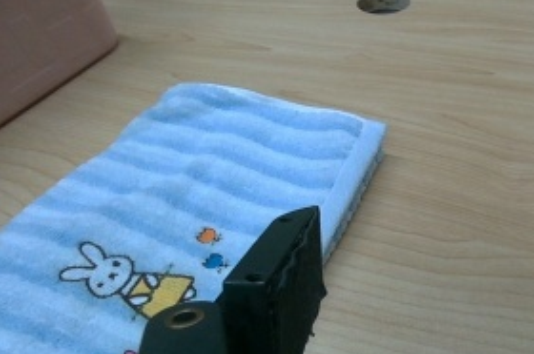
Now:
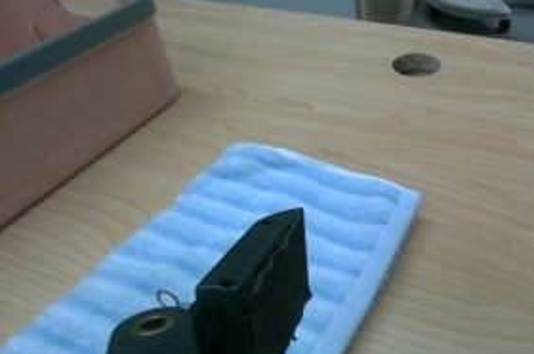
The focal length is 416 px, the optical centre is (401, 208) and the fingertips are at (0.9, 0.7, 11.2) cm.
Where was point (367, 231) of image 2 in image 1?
[324, 167]
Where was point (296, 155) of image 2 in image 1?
[245, 91]
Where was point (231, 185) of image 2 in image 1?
[172, 128]
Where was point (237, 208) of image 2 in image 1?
[178, 152]
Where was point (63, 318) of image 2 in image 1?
out of view
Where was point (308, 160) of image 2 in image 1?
[258, 97]
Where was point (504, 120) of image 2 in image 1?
[480, 53]
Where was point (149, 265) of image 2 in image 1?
[70, 215]
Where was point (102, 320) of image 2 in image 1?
[11, 276]
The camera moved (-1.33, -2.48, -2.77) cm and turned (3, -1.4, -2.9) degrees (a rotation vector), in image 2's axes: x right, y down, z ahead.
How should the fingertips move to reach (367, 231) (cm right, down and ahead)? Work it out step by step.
Match in image 1: (324, 167)
Lens distortion: small
With the camera's turn undone = (324, 167) rotated by (-3, 1.4, 2.9) degrees = (336, 185)
Disparity in y = 185 - 231 = -46 px
Pixels from centre = 185 - 208 = -23 px
Depth = (focal length * move down - pixels from centre * move ahead) / disparity = (416 * (-2.48) - (-23) * (-2.77)) / (-46) = (-1031.68 - 63.71) / (-46) = -1095.39 / (-46) = 23.8 cm
Right of the camera = (x - centre x) * depth / focal length = (367 - 401) * 23.8 / 416 = -1.9 cm
Down from the camera = (y - centre y) * depth / focal length = (231 - 208) * 23.8 / 416 = 1.3 cm
From the fingertips = (right, down, depth) - fingertips = (-1.9, 1.3, 23.8) - (0.9, 0.7, 11.2) = (-2.8, 0.6, 12.6) cm
If I closed now, would that point be between the fingertips? no
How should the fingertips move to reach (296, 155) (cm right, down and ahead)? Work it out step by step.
Match in image 1: (245, 91)
Lens distortion: small
With the camera's turn undone = (245, 91) rotated by (-3, 1.4, 2.9) degrees = (264, 108)
Disparity in y = 108 - 155 = -47 px
Pixels from centre = 108 - 208 = -100 px
Depth = (focal length * move down - pixels from centre * move ahead) / disparity = (416 * (-2.48) - (-100) * (-2.77)) / (-47) = (-1031.68 - 277) / (-47) = -1308.68 / (-47) = 27.8 cm
Right of the camera = (x - centre x) * depth / focal length = (296 - 401) * 27.8 / 416 = -7.0 cm
Down from the camera = (y - centre y) * depth / focal length = (155 - 208) * 27.8 / 416 = -3.5 cm
From the fingertips = (right, down, depth) - fingertips = (-7.0, -3.5, 27.8) - (0.9, 0.7, 11.2) = (-7.9, -4.2, 16.6) cm
If I closed now, would that point be between the fingertips? no
